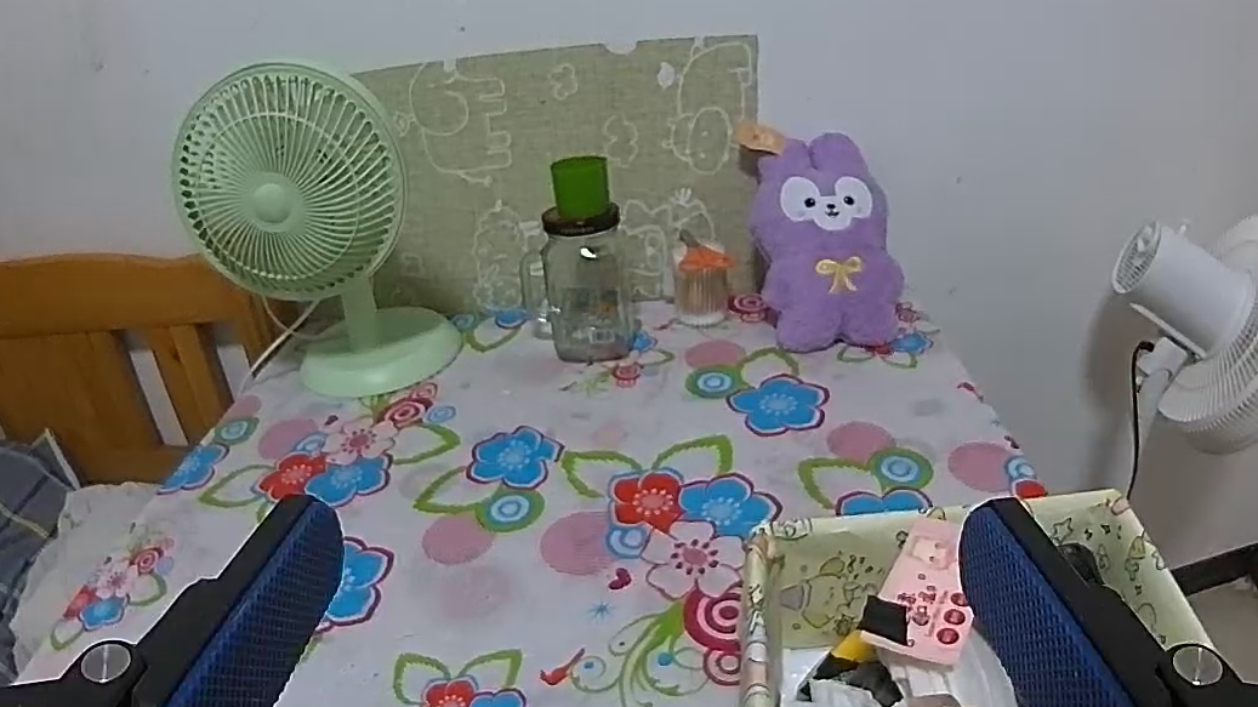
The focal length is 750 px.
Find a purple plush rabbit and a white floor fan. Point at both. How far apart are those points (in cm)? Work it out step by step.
Purple plush rabbit: at (829, 243), depth ~ 68.4 cm
White floor fan: at (1227, 346), depth ~ 63.3 cm
Gap in the image plane ~ 47.1 cm
Depth gap = 68.4 - 63.3 = 5.1 cm
Total distance = sqrt(gap in the image plane**2 + depth gap**2) = sqrt(47.1**2 + 5.1**2) = 47.4 cm
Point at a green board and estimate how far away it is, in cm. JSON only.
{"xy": [571, 164], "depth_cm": 66.4}
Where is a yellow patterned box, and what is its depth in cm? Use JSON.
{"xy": [935, 685], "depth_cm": 23.6}
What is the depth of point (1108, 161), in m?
0.770
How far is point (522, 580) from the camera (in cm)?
44.4
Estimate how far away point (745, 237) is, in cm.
81.2
